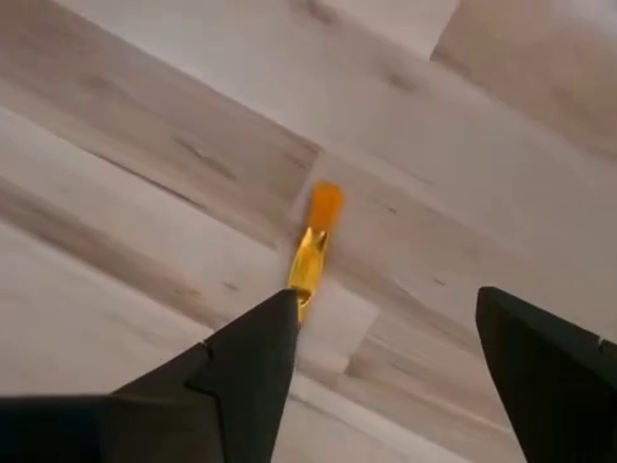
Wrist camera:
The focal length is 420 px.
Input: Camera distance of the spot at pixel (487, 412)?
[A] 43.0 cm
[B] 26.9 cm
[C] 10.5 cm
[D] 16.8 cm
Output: [D]
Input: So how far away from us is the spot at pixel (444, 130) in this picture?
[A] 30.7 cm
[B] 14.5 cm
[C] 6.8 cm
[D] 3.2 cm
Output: [B]
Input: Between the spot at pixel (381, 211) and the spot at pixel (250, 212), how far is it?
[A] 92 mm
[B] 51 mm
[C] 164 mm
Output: [B]
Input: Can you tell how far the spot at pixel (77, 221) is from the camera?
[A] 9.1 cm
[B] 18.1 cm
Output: [B]
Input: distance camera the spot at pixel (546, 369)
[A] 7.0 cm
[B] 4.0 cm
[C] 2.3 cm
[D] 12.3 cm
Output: [A]
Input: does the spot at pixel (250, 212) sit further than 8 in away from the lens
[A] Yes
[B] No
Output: [B]
